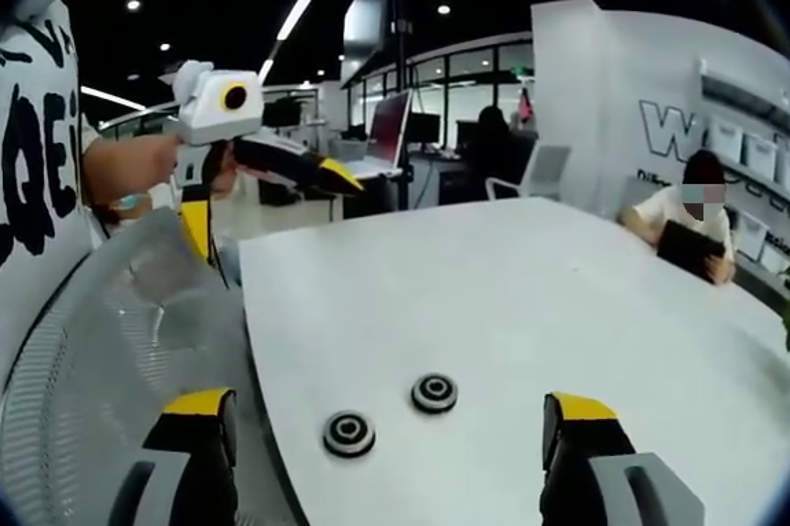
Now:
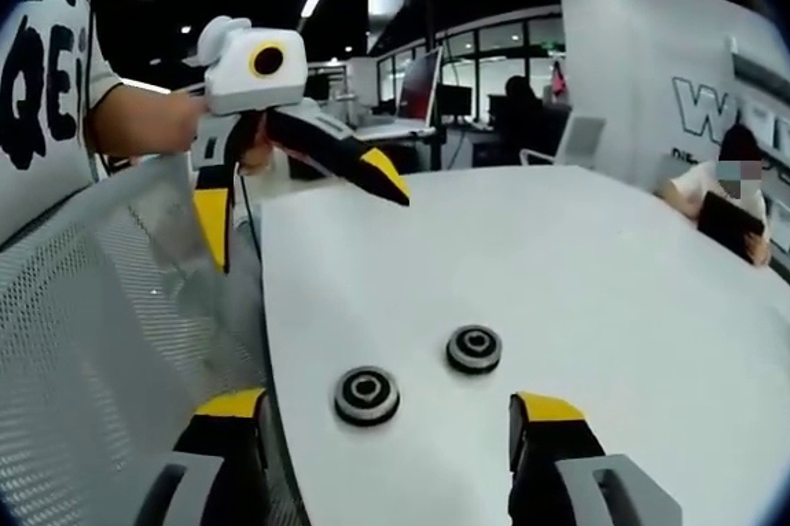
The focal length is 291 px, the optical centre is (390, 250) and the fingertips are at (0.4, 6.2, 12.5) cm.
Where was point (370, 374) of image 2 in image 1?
[351, 417]
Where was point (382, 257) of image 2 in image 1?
[354, 302]
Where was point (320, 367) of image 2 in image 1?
[309, 407]
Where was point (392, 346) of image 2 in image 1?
[364, 388]
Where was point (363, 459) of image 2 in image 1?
[351, 486]
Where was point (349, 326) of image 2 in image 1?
[329, 370]
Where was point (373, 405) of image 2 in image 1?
[355, 441]
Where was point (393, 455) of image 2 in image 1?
[375, 483]
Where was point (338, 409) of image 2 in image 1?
[327, 445]
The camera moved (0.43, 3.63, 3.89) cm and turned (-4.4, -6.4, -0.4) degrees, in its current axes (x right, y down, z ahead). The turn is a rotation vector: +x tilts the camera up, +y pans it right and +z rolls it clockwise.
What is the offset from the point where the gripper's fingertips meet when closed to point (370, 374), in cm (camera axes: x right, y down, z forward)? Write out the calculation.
In image 1: (351, 417)
Lens distortion: too large to triangulate
Depth by eye: about 18.4 cm
Right of the camera: about -1.4 cm
Down from the camera: about 8.4 cm
Offset = (right, down, depth) - fingertips = (-1.4, 8.4, 18.4) - (0.4, 6.2, 12.5) = (-1.8, 2.2, 5.9) cm
Is that point where the fingertips would close? no
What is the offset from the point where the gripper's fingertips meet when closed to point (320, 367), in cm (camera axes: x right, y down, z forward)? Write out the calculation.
In image 1: (309, 407)
Lens distortion: too large to triangulate
Depth by eye: about 21.1 cm
Right of the camera: about -5.5 cm
Down from the camera: about 9.2 cm
Offset = (right, down, depth) - fingertips = (-5.5, 9.2, 21.1) - (0.4, 6.2, 12.5) = (-5.9, 3.0, 8.6) cm
Is that point where the fingertips would close? no
